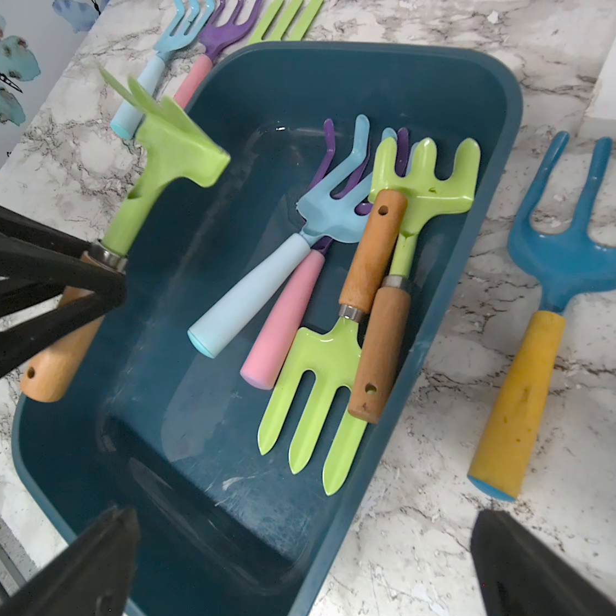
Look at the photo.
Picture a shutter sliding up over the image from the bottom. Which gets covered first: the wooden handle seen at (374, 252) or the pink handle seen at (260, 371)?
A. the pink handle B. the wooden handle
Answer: A.
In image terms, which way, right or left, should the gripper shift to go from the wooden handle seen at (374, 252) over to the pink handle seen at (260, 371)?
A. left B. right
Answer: A.
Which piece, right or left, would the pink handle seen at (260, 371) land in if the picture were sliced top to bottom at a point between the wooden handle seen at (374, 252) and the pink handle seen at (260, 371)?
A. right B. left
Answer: B.
